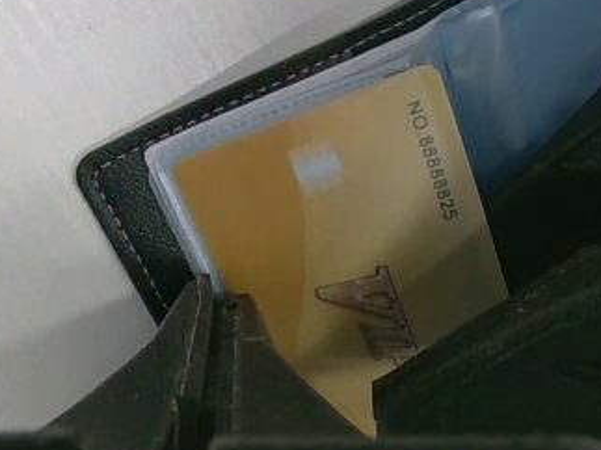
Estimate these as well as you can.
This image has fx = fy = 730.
Is the robot hand farther left than the tan-gold credit card seen at [339, 214]? Answer yes or no.
=> Yes
Taking the tan-gold credit card seen at [339, 214] as reference, does the card holder seen at [112, 173] lie to the right or left of it in the picture?
=> Left
